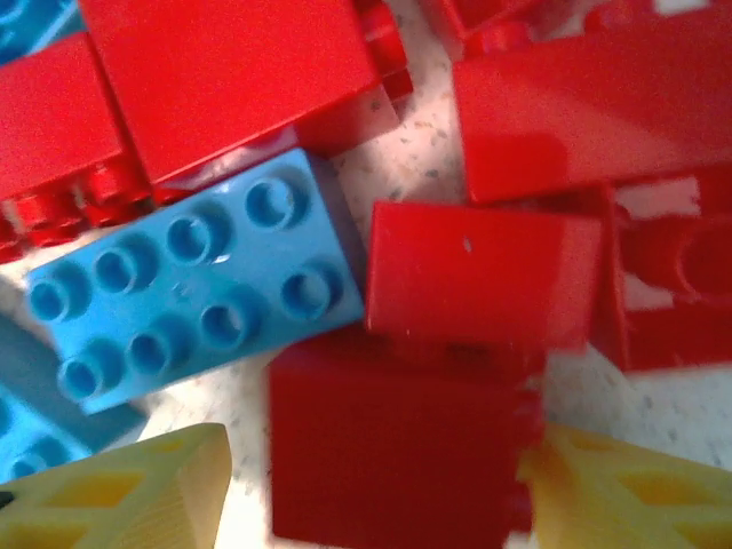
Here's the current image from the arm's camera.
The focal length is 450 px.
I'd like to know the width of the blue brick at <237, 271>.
1.2 inches
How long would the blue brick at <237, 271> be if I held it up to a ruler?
2.5 inches
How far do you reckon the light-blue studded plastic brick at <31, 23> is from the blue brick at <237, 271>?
2.2 inches
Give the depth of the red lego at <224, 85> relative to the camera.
2.5 inches
